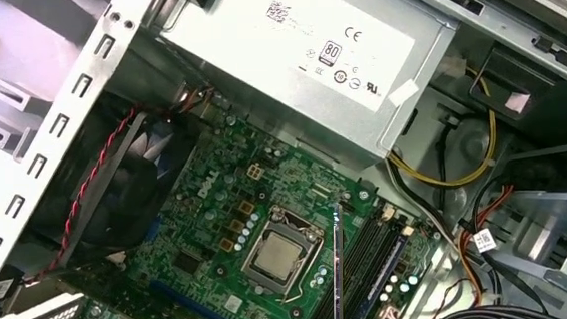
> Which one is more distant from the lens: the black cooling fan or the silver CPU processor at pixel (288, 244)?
Comparing how far the black cooling fan and the silver CPU processor at pixel (288, 244) are from the camera, the farther is the silver CPU processor.
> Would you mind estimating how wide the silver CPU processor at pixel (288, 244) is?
From the image, the width of the silver CPU processor at pixel (288, 244) is estimated at 50 mm.
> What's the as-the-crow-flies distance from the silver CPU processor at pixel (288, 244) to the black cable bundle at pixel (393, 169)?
The direct distance between the silver CPU processor at pixel (288, 244) and the black cable bundle at pixel (393, 169) works out to 109 mm.
